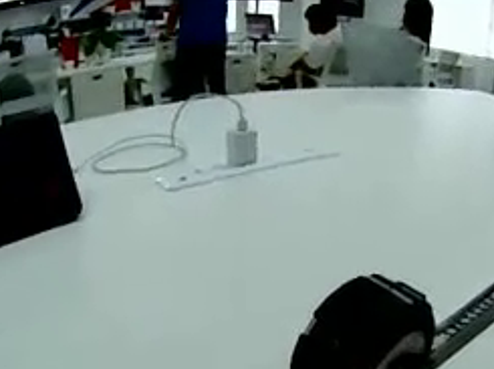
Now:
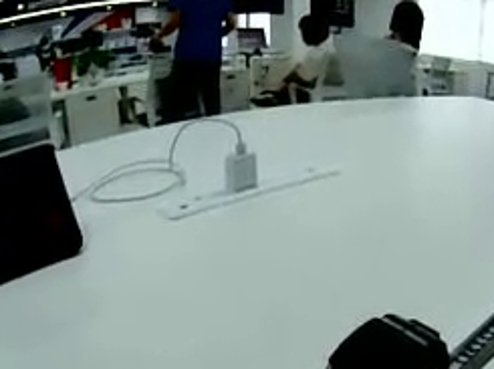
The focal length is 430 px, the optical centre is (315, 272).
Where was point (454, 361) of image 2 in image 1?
[442, 333]
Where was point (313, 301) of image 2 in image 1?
[306, 271]
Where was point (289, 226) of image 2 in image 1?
[286, 201]
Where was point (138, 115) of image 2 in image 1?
[143, 97]
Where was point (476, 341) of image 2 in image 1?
[466, 315]
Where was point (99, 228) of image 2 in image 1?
[99, 197]
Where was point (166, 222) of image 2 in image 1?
[165, 194]
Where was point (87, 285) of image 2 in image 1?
[84, 250]
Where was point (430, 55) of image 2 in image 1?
[439, 49]
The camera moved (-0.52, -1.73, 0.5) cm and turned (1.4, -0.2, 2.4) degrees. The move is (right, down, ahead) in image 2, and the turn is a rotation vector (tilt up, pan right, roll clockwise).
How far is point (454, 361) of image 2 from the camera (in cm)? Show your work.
Same point in image 1: (442, 333)
Lens distortion: too large to triangulate
Estimated depth: about 30.7 cm
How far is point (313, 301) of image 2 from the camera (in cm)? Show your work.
Same point in image 1: (306, 271)
Lens distortion: small
Corrected for the turn = (306, 271) rotated by (-1.4, 0.2, -2.4) degrees = (308, 282)
Parallax in y = 282 - 301 = -19 px
Pixels from centre = 282 - 272 = 10 px
Depth = (focal length * move down - pixels from centre * move ahead) / parallax = (430 * (-1.73) - 10 * 0.5) / (-19) = (-743.9 - 5) / (-19) = -748.9 / (-19) = 39.4 cm
